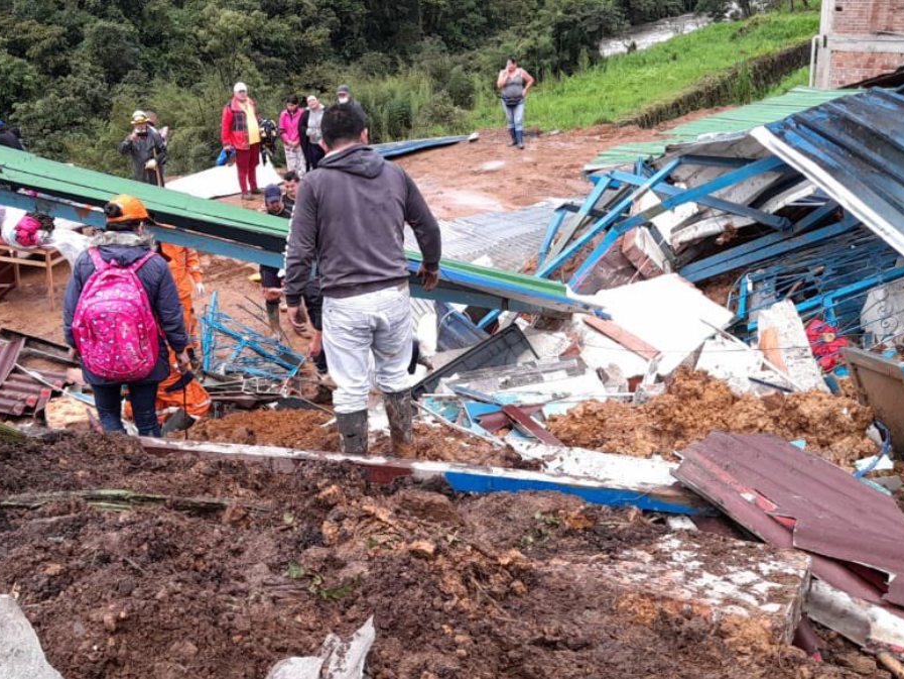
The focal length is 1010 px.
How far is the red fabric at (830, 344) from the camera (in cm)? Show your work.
Edge pixels: (813, 318), (839, 364)
True span ≈ 36.0 cm
Apparent span = √((839 - 813)² + (364 - 318)²) = 53 px
Depth = focal length · true span / apparent span = 1010 · 36.0 / 53 = 686.0 cm
